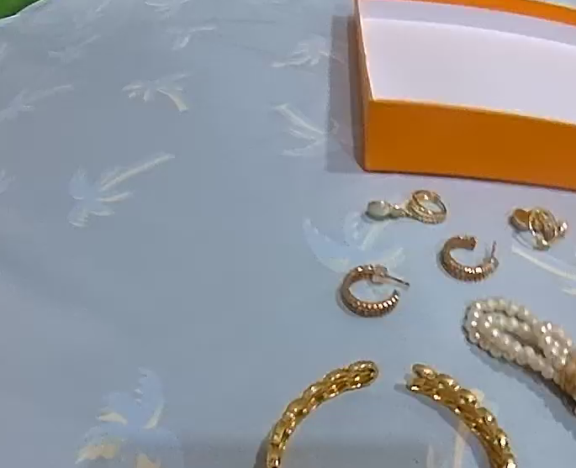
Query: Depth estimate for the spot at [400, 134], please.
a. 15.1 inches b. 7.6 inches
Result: b
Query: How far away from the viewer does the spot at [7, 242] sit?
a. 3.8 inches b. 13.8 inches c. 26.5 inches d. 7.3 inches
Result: d
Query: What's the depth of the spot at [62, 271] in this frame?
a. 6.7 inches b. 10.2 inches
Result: a
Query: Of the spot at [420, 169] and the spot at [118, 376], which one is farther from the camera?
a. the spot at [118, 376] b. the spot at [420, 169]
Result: b
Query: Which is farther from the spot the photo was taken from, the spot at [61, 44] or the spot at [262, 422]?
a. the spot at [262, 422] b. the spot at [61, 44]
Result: b
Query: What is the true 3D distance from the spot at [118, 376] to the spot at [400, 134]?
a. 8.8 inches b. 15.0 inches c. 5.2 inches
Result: c
